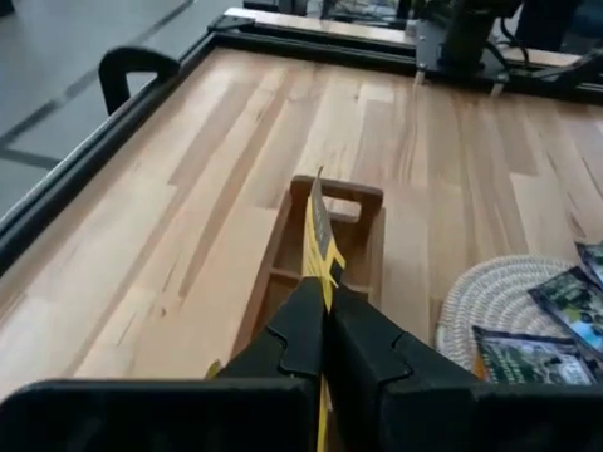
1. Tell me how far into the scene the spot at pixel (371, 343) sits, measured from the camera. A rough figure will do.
Around 70 mm
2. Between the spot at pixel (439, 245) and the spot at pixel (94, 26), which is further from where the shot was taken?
The spot at pixel (94, 26)
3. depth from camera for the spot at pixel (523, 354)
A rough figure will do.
Around 262 mm
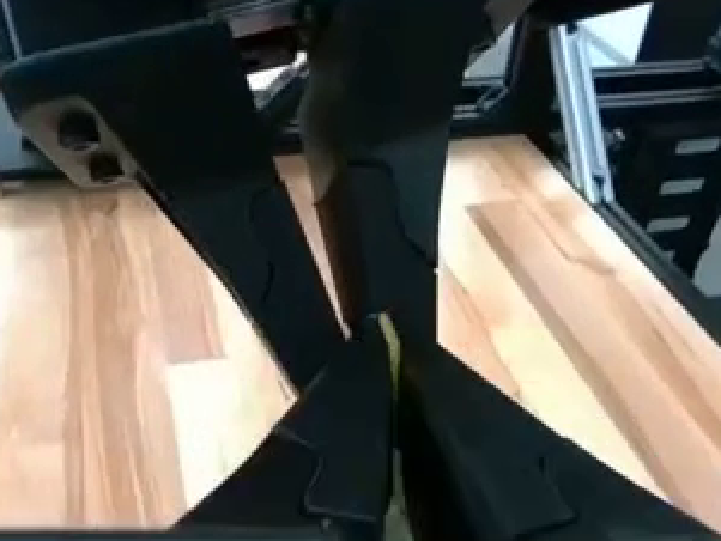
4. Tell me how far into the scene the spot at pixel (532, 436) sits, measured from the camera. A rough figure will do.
Around 76 mm
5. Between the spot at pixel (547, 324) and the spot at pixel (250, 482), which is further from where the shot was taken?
The spot at pixel (547, 324)
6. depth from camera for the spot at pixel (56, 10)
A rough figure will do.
Around 102 mm
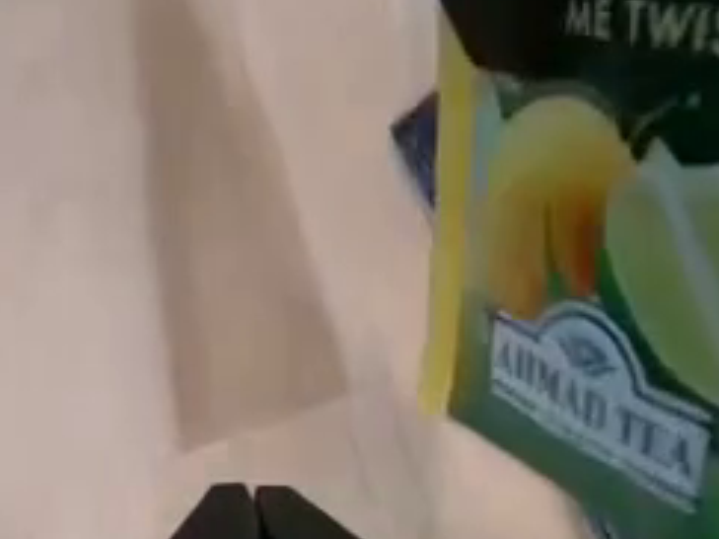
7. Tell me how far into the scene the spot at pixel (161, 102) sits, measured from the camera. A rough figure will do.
Around 179 mm
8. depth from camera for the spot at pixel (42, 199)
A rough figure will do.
Around 181 mm
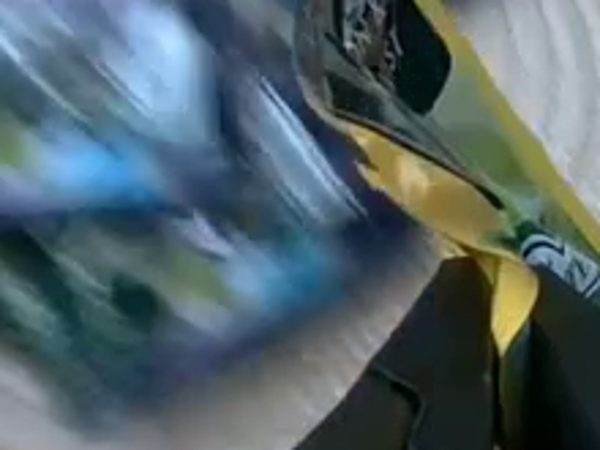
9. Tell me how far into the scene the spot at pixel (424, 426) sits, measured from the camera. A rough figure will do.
Around 66 mm
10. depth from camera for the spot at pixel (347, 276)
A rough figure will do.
Around 177 mm
